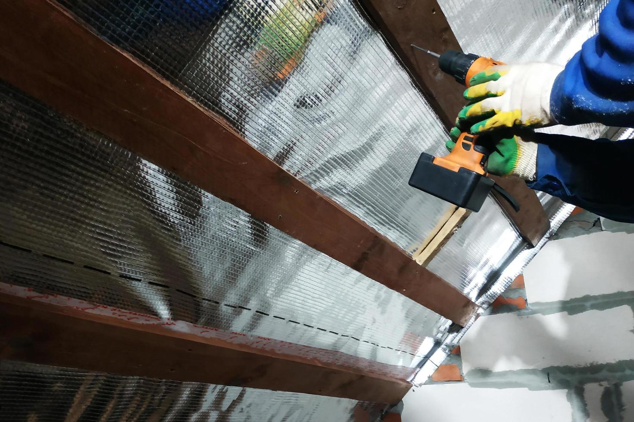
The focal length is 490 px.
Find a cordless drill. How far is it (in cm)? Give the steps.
Location: (466, 153)
Endpoints: (458, 205), (460, 52)
Apparent size = sqrt((460 - 458)**2 + (205 - 52)**2) = 153 px
True size ~ 22.7 cm
Distance from the camera = focal length * true size / apparent size = 490 * 22.7 / 153 = 72.7 cm
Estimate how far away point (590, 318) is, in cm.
117.9
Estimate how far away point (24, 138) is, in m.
0.601
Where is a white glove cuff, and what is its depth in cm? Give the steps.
Location: (526, 161)
Endpoints: (523, 179), (529, 142)
Apparent size = sqrt((529 - 523)**2 + (179 - 142)**2) = 37 px
True size ~ 5.6 cm
Distance from the camera = focal length * true size / apparent size = 490 * 5.6 / 37 = 74.2 cm
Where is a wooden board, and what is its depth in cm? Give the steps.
Location: (441, 235)
Endpoints: (417, 262), (464, 208)
Apparent size = sqrt((464 - 417)**2 + (262 - 208)**2) = 72 px
True size ~ 13.8 cm
Distance from the camera = focal length * true size / apparent size = 490 * 13.8 / 72 = 93.9 cm
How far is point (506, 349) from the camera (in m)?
1.278
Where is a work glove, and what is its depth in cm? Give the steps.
Location: (509, 97)
Endpoints: (456, 121), (562, 69)
Apparent size = sqrt((562 - 456)**2 + (121 - 69)**2) = 118 px
True size ~ 15.8 cm
Distance from the camera = focal length * true size / apparent size = 490 * 15.8 / 118 = 65.6 cm
